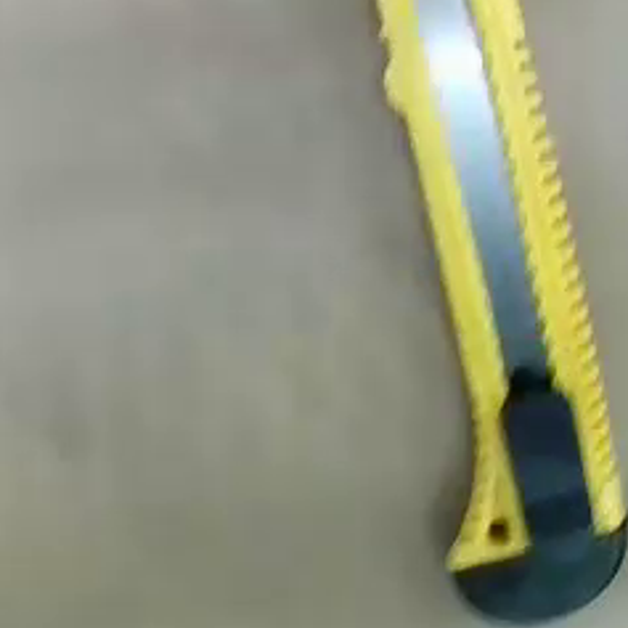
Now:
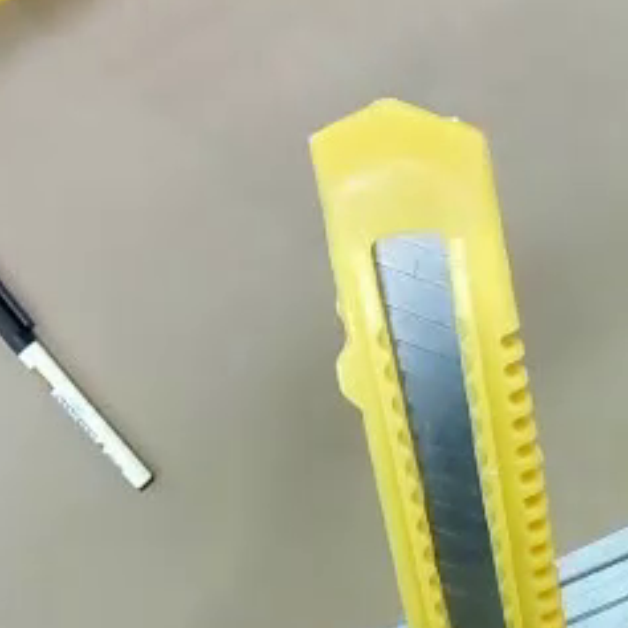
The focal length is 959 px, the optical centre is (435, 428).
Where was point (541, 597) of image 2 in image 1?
moved
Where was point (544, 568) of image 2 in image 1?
moved
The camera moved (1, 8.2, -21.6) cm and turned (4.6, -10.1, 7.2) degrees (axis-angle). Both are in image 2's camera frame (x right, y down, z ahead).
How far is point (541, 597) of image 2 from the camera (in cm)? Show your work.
In image 1: it moved, so can't triangulate
Depth ≈ 12.7 cm
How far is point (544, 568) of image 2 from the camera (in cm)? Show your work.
In image 1: it moved, so can't triangulate
Depth ≈ 12.6 cm
